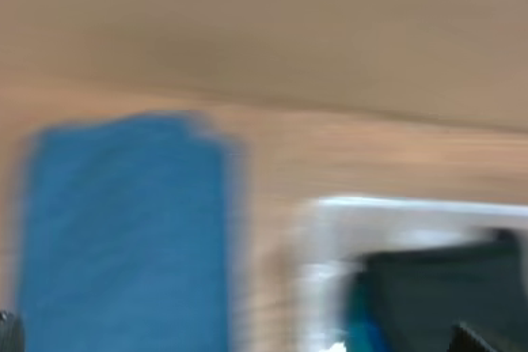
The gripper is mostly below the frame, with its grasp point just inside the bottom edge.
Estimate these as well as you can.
Only counting the approach direction, the black cloth at pixel (439, 287) is forward of the fingertip plane by 253 millimetres.
Taken left-right from the claw, the black cloth at pixel (439, 287) is located 190 millimetres right.
